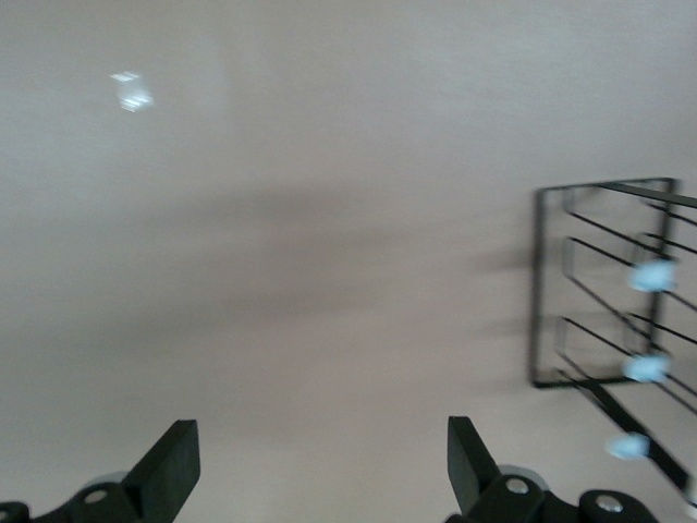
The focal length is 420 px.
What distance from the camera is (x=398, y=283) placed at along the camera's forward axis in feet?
1.476

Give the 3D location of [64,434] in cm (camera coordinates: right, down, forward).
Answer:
(-35.5, 20.7, 51.7)

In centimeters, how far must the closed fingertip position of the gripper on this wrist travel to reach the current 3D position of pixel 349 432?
37.1

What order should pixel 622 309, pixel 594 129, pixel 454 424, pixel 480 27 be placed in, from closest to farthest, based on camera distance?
pixel 454 424 → pixel 480 27 → pixel 594 129 → pixel 622 309

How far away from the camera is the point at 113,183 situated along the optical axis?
42.3 centimetres

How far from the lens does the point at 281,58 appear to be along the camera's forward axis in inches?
15.17

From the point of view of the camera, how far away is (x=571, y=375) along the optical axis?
47.6 centimetres

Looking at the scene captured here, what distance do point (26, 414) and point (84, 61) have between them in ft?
1.368

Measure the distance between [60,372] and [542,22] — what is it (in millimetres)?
627

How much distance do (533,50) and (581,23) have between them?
0.148 ft

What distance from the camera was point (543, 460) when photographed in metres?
0.517

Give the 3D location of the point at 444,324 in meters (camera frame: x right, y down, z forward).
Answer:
(0.102, 0.063, 0.463)

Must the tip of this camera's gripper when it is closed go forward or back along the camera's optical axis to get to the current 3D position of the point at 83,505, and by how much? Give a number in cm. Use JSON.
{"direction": "back", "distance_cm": 6.4}

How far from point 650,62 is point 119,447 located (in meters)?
0.711

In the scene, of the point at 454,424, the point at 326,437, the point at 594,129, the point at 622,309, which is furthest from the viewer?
the point at 326,437

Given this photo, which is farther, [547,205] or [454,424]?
[547,205]

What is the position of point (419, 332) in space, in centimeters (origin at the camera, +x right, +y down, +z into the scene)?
(7.5, 7.3, 46.7)

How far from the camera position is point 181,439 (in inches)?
5.32

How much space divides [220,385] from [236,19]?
38.2 centimetres

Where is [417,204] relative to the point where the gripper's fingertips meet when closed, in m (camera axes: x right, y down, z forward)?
(0.076, -0.125, 0.260)

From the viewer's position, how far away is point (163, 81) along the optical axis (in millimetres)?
393

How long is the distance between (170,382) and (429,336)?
0.306 meters

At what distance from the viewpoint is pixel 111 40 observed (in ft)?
1.257

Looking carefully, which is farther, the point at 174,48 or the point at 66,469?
the point at 66,469

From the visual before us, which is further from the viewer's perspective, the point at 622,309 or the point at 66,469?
the point at 66,469

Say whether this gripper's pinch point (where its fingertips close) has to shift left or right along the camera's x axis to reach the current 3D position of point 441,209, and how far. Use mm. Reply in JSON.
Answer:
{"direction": "right", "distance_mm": 101}

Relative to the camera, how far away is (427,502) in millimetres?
541
